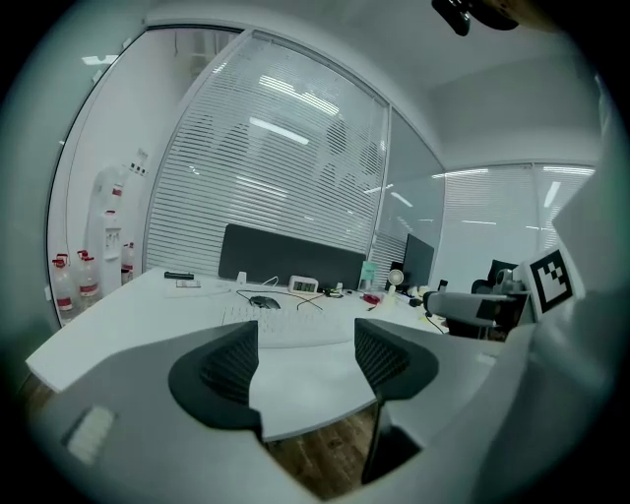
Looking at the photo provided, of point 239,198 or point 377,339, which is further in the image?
point 239,198

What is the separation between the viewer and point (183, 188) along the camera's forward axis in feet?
1.621

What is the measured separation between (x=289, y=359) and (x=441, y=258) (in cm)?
207.0

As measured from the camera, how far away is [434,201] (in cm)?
140.6

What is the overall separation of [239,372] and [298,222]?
0.726 m

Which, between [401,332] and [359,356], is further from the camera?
[359,356]

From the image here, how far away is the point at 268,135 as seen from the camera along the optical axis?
0.624 metres

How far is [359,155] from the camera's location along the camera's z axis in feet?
2.912

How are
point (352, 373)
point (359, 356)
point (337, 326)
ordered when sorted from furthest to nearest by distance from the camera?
point (337, 326), point (352, 373), point (359, 356)

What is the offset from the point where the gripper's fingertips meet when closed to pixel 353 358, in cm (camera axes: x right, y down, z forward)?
(9.4, 21.7, 20.6)

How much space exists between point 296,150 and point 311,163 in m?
0.109

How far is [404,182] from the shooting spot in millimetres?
1099

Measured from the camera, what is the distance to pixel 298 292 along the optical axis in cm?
68.6

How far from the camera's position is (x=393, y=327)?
0.071 meters

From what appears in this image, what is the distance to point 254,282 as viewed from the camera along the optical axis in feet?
2.110

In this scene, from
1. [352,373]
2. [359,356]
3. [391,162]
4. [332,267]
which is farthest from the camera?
[391,162]

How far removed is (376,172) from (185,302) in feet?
4.187

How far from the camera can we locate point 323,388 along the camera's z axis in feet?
0.716

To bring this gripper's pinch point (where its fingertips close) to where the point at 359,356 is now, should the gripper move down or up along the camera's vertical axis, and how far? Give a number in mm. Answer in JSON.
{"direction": "down", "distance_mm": 17}

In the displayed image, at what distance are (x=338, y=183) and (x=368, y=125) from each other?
0.626 meters

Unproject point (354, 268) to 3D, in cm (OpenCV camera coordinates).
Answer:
(25.6, 10.8, 88.8)

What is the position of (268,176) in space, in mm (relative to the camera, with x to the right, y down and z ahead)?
(-217, -358, 659)

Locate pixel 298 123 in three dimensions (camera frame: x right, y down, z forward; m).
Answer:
(-0.080, -0.714, 0.682)

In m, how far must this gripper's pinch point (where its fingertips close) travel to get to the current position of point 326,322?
0.352

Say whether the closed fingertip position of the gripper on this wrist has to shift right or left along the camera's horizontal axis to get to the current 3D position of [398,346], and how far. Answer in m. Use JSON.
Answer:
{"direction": "right", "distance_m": 0.029}

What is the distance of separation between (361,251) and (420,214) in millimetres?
876

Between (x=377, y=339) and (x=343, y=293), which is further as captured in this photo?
(x=343, y=293)
